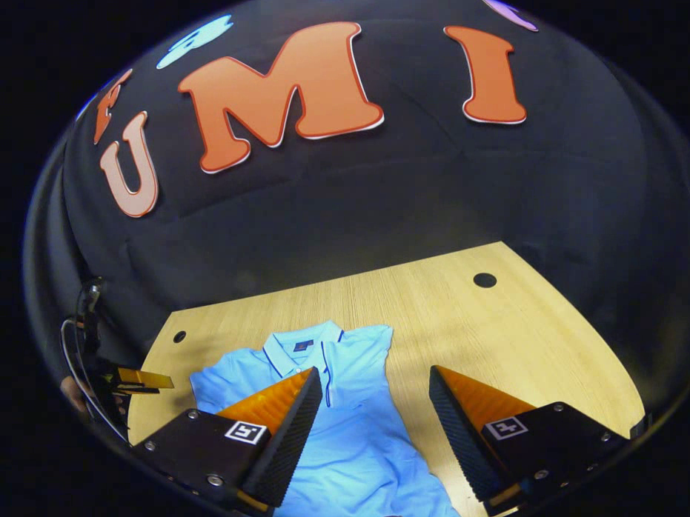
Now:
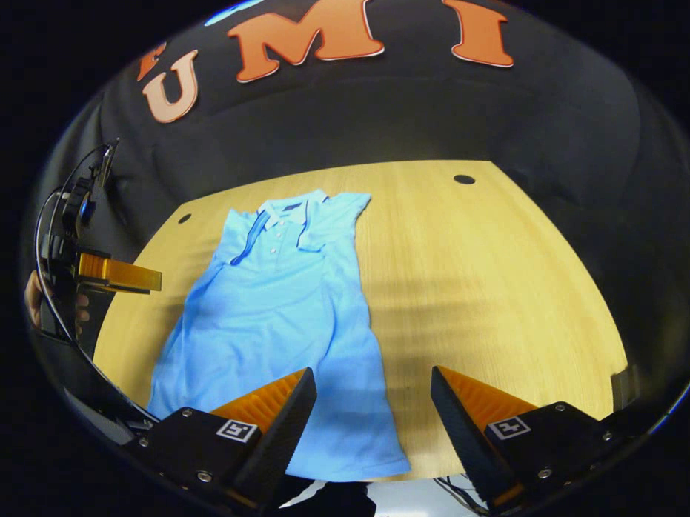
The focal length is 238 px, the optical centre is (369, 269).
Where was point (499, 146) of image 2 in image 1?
[511, 222]
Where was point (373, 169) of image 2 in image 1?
[381, 275]
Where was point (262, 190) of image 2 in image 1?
[262, 309]
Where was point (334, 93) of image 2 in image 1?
[326, 190]
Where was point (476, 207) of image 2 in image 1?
[505, 317]
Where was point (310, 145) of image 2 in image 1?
[306, 253]
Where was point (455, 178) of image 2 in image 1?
[475, 279]
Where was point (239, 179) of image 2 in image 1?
[231, 289]
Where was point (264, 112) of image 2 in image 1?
[244, 216]
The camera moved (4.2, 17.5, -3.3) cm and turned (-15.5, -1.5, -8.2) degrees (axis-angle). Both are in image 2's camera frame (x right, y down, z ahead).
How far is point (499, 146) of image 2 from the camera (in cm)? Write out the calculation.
Same point in image 1: (511, 222)
Lens distortion: too large to triangulate
Depth by eye ~ 51.7 cm
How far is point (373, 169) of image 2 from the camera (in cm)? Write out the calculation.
Same point in image 1: (381, 275)
Lens distortion: too large to triangulate
Depth by eye ~ 59.4 cm
